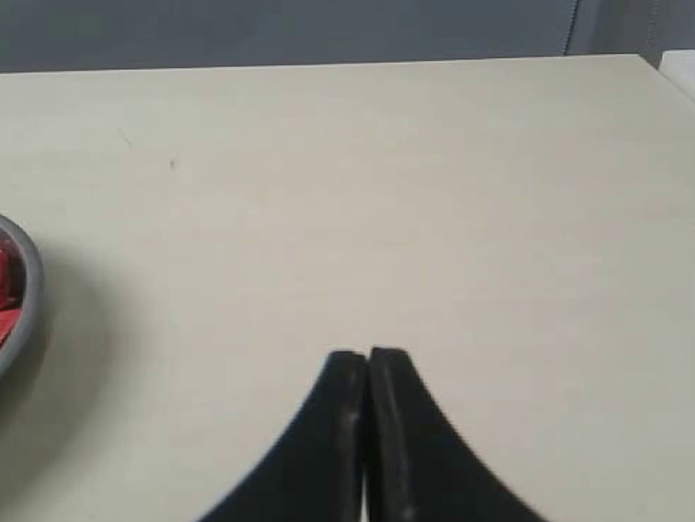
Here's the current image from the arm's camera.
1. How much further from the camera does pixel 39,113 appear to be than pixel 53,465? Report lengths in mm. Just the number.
267
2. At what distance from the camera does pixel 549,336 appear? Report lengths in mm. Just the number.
380
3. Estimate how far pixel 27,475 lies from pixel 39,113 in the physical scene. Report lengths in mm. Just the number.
366
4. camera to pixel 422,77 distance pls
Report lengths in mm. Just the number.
653
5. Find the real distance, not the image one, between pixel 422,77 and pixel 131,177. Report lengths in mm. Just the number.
291
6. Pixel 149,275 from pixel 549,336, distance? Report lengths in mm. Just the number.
233
